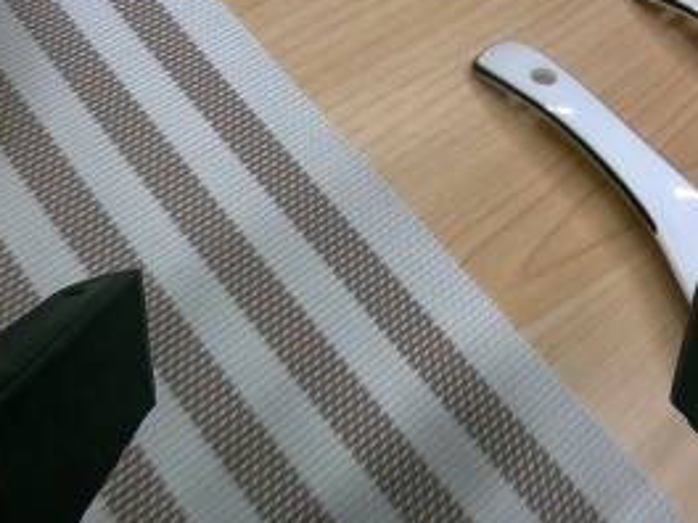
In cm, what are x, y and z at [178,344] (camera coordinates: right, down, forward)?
(-3.9, 1.9, 13.0)

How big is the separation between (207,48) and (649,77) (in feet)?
0.432

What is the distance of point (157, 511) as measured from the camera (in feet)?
0.383

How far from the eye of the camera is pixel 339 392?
129 millimetres

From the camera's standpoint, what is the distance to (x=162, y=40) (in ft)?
0.534

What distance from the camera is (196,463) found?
0.396ft

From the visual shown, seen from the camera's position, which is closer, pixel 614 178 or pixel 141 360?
pixel 141 360

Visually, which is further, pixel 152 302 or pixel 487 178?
pixel 487 178

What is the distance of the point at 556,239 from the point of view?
0.150 m

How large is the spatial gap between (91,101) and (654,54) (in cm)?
16.6

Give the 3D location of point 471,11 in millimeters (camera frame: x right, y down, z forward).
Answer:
(38, -77, 177)

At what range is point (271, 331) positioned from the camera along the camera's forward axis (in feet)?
0.437

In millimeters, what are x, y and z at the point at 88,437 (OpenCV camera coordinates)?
(-33, 23, 74)

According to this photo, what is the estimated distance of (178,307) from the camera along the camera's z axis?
5.26 inches

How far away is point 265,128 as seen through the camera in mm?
155

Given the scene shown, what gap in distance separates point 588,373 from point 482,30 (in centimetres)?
10.6

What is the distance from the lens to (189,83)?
15.8cm

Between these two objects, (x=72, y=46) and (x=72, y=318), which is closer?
(x=72, y=318)

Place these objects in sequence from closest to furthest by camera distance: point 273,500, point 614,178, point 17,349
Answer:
point 17,349, point 273,500, point 614,178

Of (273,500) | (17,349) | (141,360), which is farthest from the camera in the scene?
(273,500)

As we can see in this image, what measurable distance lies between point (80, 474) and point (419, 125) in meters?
0.121

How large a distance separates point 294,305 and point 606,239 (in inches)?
3.31

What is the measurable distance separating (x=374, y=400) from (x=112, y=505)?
59 mm
